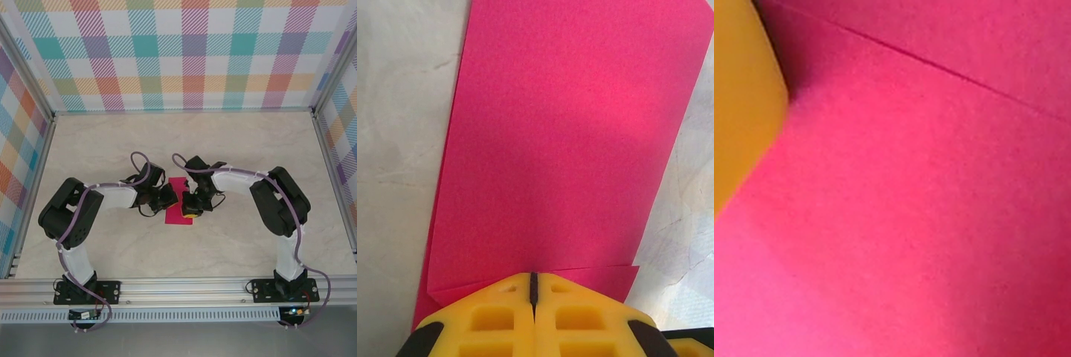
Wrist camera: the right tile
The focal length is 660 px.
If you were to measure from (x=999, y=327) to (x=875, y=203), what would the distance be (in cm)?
2.0

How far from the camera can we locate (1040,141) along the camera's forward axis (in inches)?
2.35

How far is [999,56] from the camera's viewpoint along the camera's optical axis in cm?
5.9

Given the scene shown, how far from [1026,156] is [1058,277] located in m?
0.013

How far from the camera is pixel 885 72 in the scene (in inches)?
2.60

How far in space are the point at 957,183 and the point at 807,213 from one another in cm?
2.3

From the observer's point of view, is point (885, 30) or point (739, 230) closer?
point (885, 30)

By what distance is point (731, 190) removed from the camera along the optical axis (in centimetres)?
6.6

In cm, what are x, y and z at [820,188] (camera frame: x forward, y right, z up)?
(7.8, -0.8, -0.1)

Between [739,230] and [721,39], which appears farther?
[739,230]

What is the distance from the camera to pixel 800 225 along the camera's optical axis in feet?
0.273

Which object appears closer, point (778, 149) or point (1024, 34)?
point (1024, 34)

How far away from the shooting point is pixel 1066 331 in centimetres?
6.7

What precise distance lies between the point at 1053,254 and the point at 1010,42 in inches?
0.82

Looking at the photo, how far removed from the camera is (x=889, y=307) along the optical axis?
0.265ft

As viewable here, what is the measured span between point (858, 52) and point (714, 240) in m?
0.042

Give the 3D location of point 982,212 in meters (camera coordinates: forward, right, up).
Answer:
(0.067, 0.009, -0.003)

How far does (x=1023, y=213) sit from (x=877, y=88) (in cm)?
1.9

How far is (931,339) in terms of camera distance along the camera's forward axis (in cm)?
7.9

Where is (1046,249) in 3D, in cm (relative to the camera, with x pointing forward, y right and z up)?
(6.4, 1.5, -0.7)

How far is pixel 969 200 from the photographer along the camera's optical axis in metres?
0.067
